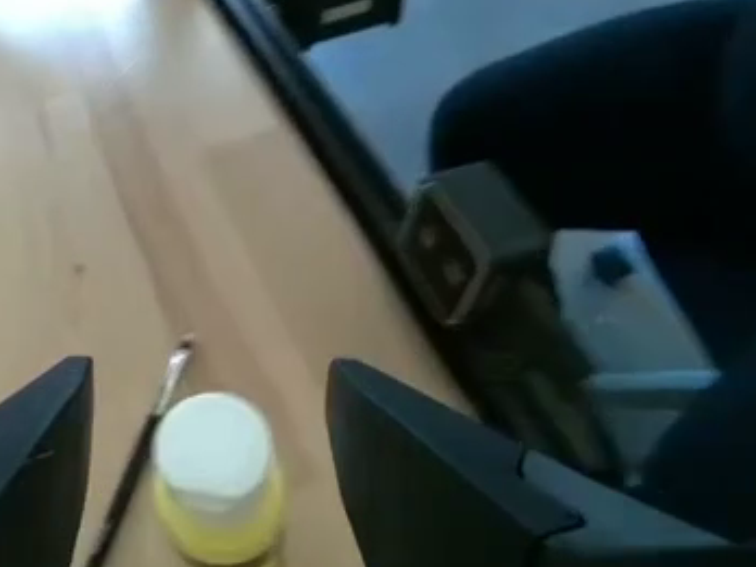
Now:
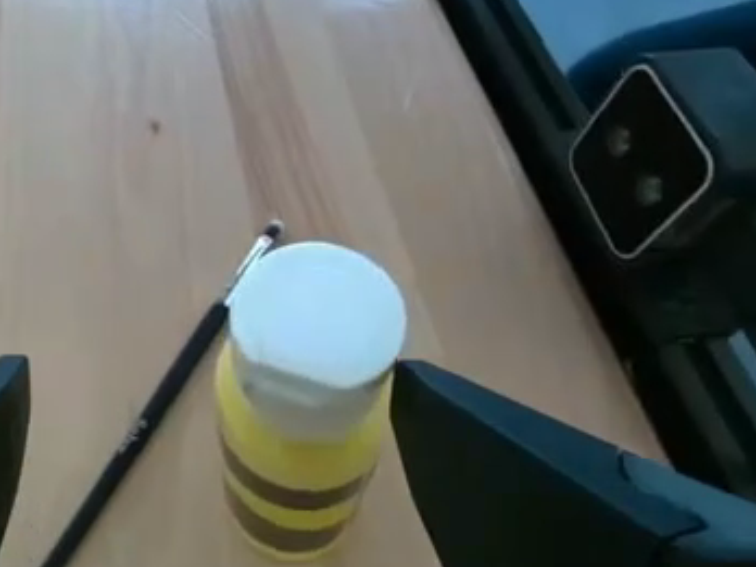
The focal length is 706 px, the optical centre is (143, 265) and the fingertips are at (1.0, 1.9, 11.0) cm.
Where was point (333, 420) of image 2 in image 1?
[242, 512]
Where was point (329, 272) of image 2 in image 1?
[212, 412]
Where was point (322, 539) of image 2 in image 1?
out of view
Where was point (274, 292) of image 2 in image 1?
[178, 433]
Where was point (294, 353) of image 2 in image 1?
[202, 478]
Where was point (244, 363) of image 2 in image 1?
[171, 488]
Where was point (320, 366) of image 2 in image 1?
[222, 482]
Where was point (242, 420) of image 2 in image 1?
[179, 525]
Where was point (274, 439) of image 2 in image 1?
[206, 534]
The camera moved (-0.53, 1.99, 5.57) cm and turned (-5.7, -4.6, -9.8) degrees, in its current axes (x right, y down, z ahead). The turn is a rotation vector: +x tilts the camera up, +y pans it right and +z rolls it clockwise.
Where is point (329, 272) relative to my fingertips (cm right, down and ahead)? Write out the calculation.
In image 1: (212, 412)
Lens distortion: small
Corrected for the turn = (212, 412) rotated by (5.7, 4.6, 9.8) degrees = (248, 356)
Shift in y = 356 - 272 = 84 px
Pixels from centre = 356 - 265 = 91 px
Depth = (focal length * move down - pixels from centre * move ahead) / shift = (706 * 1.99 - 91 * 5.57) / 84 = (1404.94 - 506.87) / 84 = 898.07 / 84 = 10.7 cm
Right of the camera = (x - centre x) * depth / focal length = (329 - 143) * 10.7 / 706 = 2.8 cm
Down from the camera = (y - centre y) * depth / focal length = (272 - 265) * 10.7 / 706 = 0.1 cm
From the fingertips = (right, down, depth) - fingertips = (2.8, 0.1, 10.7) - (1.0, 1.9, 11.0) = (1.8, -1.8, -0.3) cm
Between the fingers? no
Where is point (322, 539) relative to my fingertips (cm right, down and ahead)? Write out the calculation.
In image 1: out of view, so can't triangulate
Depth by eye ~ 16.3 cm
Right of the camera = (x - centre x) * depth / focal length = (322 - 143) * 16.3 / 706 = 4.1 cm
Down from the camera = (y - centre y) * depth / focal length = (539 - 265) * 16.3 / 706 = 6.3 cm
From the fingertips = (right, down, depth) - fingertips = (4.1, 6.3, 16.3) - (1.0, 1.9, 11.0) = (3.1, 4.4, 5.3) cm
Between the fingers? no
